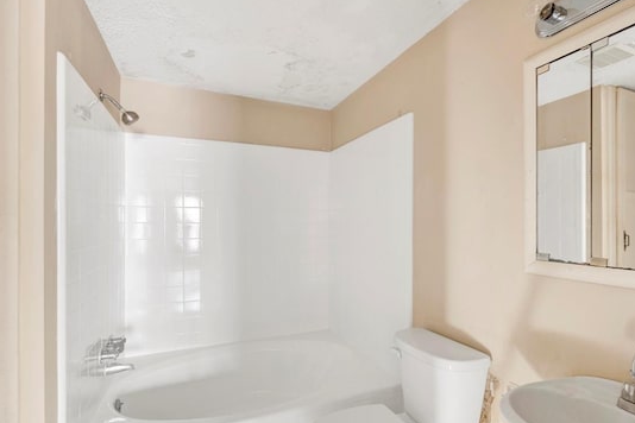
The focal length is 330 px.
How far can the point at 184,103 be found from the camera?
251 cm

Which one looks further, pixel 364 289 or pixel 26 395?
pixel 364 289

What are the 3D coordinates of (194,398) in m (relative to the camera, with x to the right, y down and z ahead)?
(-0.83, 1.28, 2.26)

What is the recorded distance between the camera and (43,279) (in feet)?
3.72

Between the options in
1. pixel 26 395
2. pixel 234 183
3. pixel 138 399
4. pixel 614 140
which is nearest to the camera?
pixel 614 140

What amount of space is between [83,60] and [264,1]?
0.86 m

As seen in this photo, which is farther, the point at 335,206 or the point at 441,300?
the point at 335,206

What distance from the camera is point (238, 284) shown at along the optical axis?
8.44ft

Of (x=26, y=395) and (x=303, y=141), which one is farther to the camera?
(x=303, y=141)

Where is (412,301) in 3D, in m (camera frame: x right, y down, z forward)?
(0.52, 0.49, 1.76)

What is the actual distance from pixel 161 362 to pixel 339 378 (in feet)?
3.93

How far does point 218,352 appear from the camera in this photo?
2.39 meters

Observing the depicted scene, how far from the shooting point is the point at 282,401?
2.38 m

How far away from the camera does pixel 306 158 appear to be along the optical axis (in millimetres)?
2822

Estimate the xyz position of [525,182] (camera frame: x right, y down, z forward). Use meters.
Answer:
(0.75, -0.10, 1.16)

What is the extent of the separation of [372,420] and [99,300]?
1473 mm

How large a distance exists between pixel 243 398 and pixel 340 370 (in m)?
0.80

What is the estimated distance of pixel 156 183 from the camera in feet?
7.95

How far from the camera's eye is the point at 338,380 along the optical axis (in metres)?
1.89

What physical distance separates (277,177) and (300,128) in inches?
18.7

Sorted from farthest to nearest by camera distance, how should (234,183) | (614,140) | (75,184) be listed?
(234,183), (75,184), (614,140)

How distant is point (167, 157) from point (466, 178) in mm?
2020

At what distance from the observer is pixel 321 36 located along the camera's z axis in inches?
70.5
